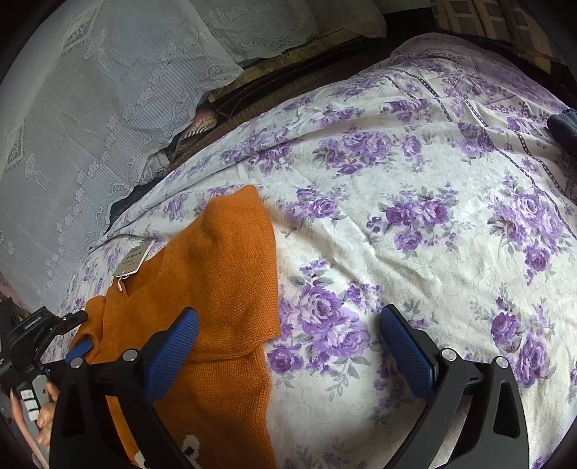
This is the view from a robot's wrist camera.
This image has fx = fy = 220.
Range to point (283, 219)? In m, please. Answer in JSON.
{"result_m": 0.165}

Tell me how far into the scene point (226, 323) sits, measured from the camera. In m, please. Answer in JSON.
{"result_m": 0.120}

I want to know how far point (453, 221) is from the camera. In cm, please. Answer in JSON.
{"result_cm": 10.0}

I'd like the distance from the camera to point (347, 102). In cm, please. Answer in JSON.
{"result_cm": 19.6}

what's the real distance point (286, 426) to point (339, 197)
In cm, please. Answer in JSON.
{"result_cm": 14.5}

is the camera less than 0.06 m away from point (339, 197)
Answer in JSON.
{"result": false}

